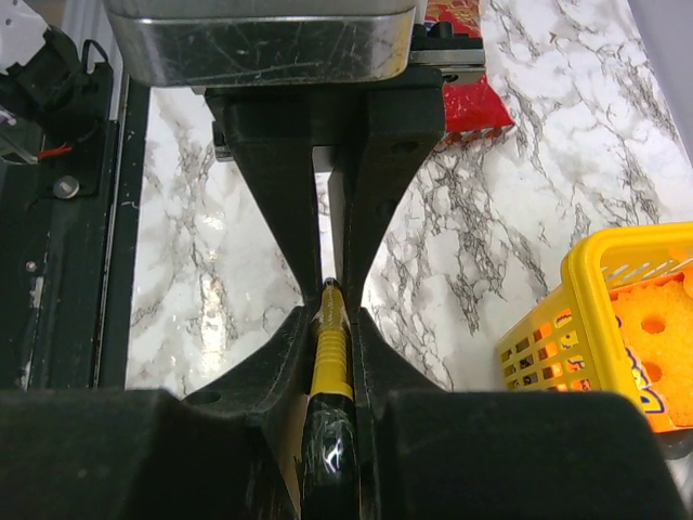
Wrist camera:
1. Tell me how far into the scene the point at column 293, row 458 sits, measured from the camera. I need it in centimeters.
The depth is 9.0 centimeters.
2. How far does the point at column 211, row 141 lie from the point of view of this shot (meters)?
0.543 meters from the camera.
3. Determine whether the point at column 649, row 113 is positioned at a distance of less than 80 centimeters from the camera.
Yes.
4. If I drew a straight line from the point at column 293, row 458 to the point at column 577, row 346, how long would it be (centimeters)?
Close to 25.0 centimeters.
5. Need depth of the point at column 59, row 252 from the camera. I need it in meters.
Roughly 0.487 meters from the viewpoint.
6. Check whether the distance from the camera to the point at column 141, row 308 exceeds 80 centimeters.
No.
